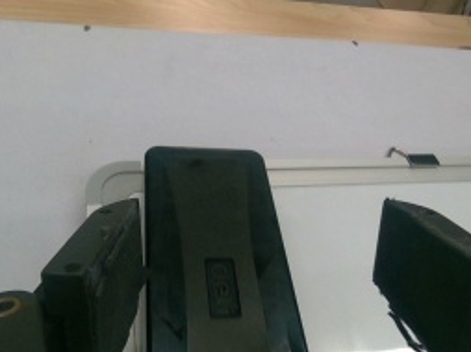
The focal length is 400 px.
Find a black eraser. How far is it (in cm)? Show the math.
Pixel: (225, 306)
Edges: (147, 295), (296, 293)
Apparent size = √((296 - 147)² + (295 - 293)²) = 149 px
True size ≈ 4.9 cm
Distance from the camera = focal length · true size / apparent size = 400 · 4.9 / 149 = 13.2 cm
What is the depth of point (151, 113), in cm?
23.0
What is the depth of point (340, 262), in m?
0.183
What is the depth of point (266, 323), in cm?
12.7
